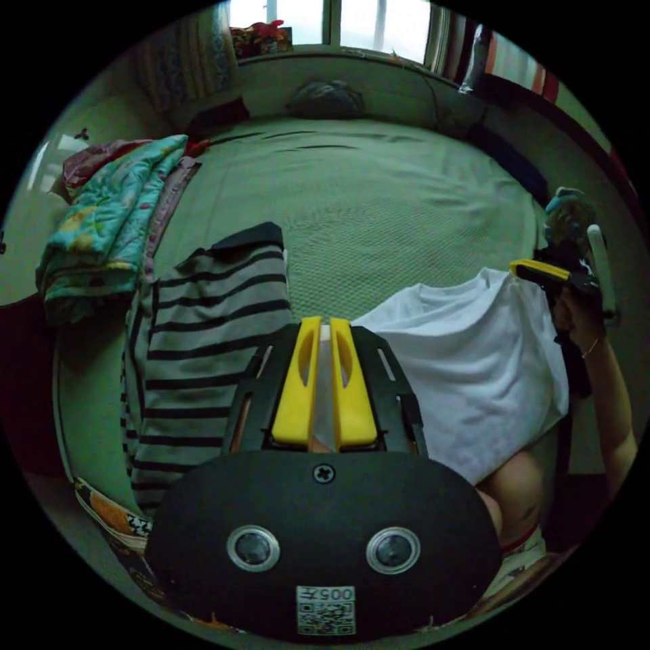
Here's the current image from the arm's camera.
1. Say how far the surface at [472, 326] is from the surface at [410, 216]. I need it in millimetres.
I get 264 millimetres.
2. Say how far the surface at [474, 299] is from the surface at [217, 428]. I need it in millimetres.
I get 460 millimetres.
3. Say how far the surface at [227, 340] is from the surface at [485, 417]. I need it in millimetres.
I get 415 millimetres.
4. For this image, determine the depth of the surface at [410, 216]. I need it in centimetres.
I'd estimate 35.1 centimetres.
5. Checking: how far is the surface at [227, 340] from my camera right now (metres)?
The camera is 0.216 metres from the surface at [227, 340].
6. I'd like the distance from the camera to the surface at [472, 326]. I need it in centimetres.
Estimated at 26.8 centimetres.
